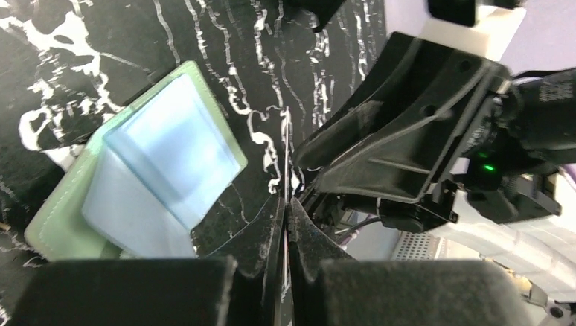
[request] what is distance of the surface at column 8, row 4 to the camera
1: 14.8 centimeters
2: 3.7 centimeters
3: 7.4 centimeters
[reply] 1
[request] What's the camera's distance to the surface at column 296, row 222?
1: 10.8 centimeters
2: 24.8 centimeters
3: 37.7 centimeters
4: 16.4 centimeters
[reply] 1
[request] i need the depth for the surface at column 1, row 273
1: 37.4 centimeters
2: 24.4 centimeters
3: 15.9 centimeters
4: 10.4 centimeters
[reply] 3
